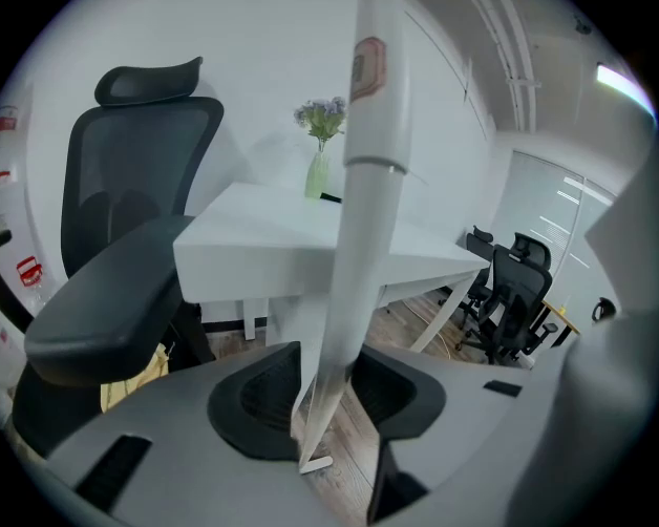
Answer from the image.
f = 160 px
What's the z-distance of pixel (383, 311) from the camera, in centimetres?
136.3 cm.
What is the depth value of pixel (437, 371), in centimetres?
5.7 cm.
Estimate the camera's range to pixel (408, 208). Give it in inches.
38.2 in.
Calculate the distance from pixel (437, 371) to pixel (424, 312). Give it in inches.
72.0 in.
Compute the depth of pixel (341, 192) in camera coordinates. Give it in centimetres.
68.8 cm.
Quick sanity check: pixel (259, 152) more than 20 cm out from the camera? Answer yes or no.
Yes.
